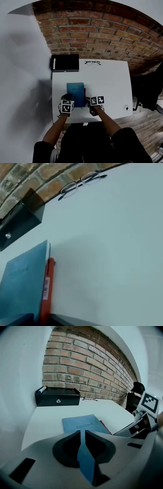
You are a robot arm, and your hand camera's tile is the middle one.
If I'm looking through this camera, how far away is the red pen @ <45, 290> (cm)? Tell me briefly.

From where the picture was taken, the red pen @ <45, 290> is about 10.4 cm away.

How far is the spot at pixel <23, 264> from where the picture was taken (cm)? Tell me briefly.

In camera coordinates, the spot at pixel <23, 264> has a depth of 14.4 cm.

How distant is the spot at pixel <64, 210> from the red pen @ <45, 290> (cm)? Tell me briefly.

The distance separating the red pen @ <45, 290> and the spot at pixel <64, 210> is roughly 19.9 cm.

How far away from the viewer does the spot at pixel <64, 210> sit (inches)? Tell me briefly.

The distance between the lens and the spot at pixel <64, 210> is 9.4 in.

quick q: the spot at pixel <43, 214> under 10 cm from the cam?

nope

